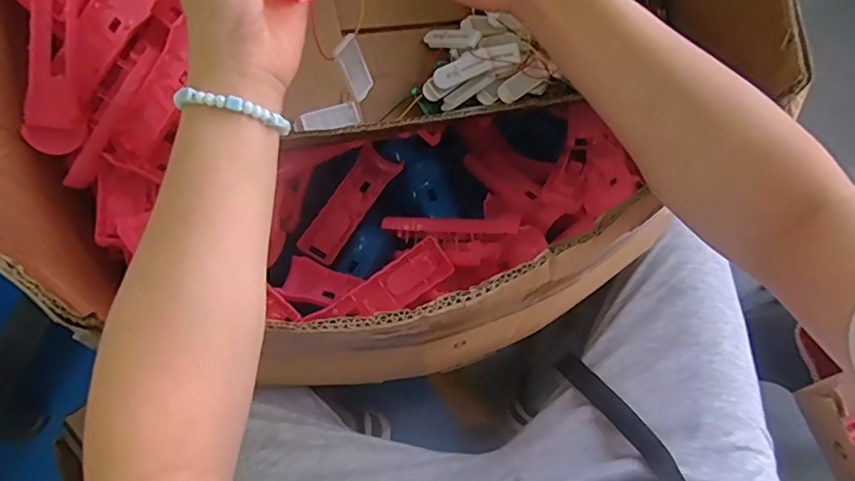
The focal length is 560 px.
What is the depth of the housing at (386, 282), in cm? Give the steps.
Endpoints: (308, 321), (434, 238)
Physical size ≈ 14.3 cm
Size in the image = √((434 − 308)² + (321 − 238)²) = 151 px
Depth = focal length × physical size ÷ size in the image = 560 × 14.3 ÷ 151 = 53.0 cm
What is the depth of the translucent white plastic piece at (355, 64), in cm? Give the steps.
Endpoints: (342, 39), (364, 98)
Physical size ≈ 4.7 cm
Size in the image = √((364 − 342)² + (98 − 39)²) = 63 px
Depth = focal length × physical size ÷ size in the image = 560 × 4.7 ÷ 63 = 41.8 cm
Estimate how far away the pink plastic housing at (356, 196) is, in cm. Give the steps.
Endpoints: (382, 156), (313, 258)
Physical size ≈ 13.9 cm
Size in the image = √((382 − 313)² + (258 − 156)²) = 123 px
Depth = focal length × physical size ÷ size in the image = 560 × 13.9 ÷ 123 = 63.3 cm
